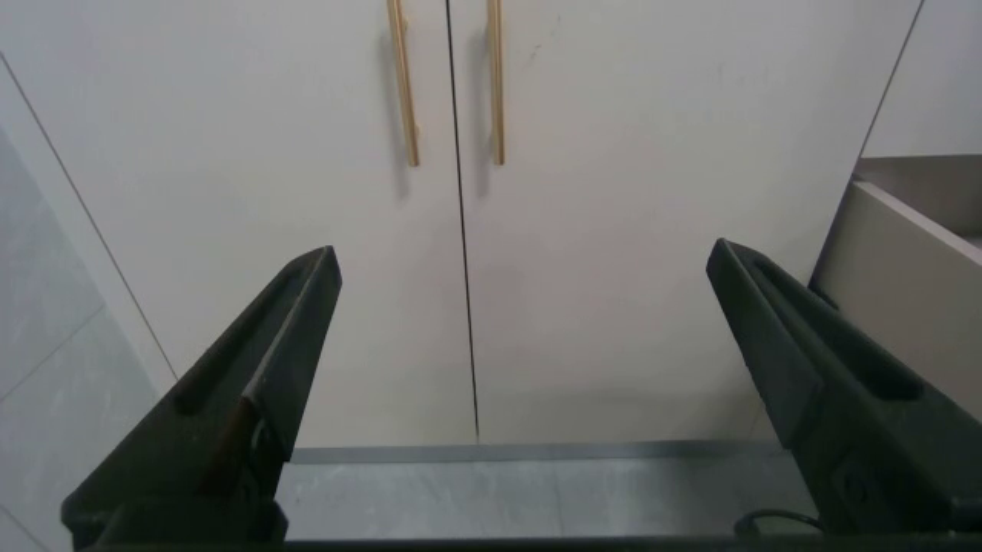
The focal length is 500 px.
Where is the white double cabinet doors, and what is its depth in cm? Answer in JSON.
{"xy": [616, 230], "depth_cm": 50.9}
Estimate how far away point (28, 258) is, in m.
0.471
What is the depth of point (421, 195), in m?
0.486
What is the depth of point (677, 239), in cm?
51.6
